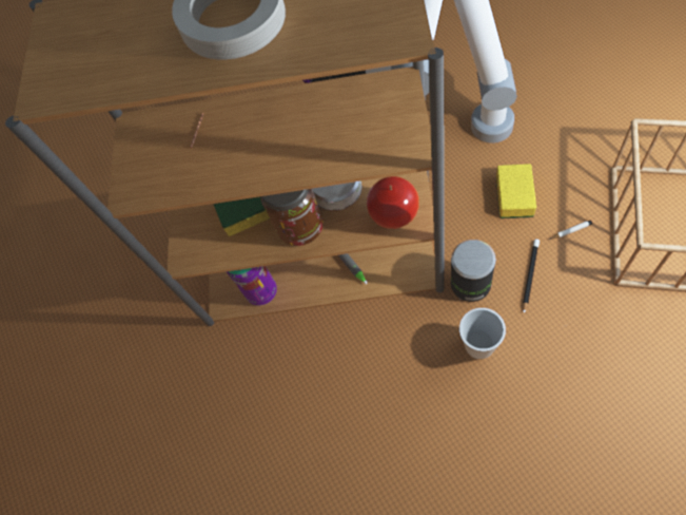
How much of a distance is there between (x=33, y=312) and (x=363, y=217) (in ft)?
2.303

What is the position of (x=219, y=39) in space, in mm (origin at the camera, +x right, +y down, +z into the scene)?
(-122, -217, 618)

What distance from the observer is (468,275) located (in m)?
1.006

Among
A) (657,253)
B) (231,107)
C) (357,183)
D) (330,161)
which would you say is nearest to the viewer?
(330,161)

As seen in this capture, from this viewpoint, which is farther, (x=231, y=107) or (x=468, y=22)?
(x=468, y=22)

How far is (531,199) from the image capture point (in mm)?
1132

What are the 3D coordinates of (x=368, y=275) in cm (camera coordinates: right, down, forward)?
(4.8, 3.5, 114.6)

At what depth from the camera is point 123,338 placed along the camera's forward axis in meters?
1.172

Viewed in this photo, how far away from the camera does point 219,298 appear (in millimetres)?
1172

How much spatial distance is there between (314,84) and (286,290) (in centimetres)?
42.9

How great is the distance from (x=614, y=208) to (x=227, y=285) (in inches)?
29.35

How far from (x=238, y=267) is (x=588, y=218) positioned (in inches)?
25.84

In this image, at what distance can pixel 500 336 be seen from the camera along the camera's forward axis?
1.006m

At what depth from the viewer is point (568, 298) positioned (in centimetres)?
107.5

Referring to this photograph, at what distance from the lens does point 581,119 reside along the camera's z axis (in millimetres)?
1239

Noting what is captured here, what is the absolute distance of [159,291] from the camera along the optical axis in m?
1.205

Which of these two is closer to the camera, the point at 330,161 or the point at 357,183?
the point at 330,161
